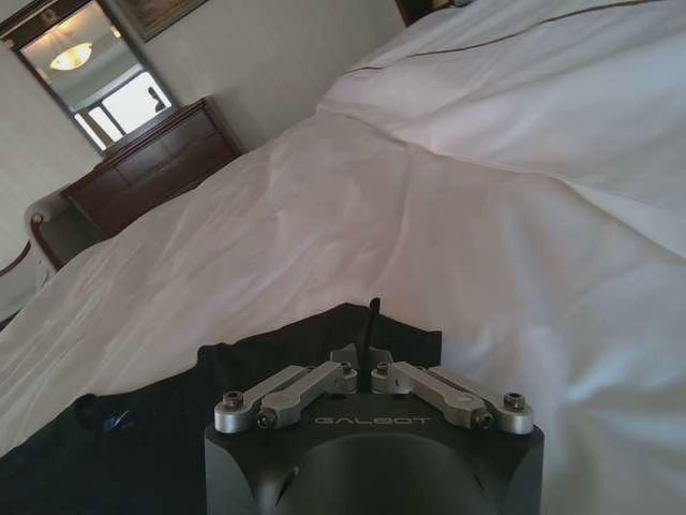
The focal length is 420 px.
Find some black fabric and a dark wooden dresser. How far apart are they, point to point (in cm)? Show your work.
Black fabric: at (122, 453), depth ≈ 35.4 cm
Dark wooden dresser: at (189, 145), depth ≈ 276.8 cm
Offset in the image plane ≈ 122.3 cm
Depth offset = 276.8 - 35.4 = 241.4 cm
Distance = √(offset in the image plane² + depth offset²) = √(122.3² + 241.4²) = 270.6 cm
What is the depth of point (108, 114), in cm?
300.0
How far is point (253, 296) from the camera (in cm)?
49.5
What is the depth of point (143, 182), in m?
2.81
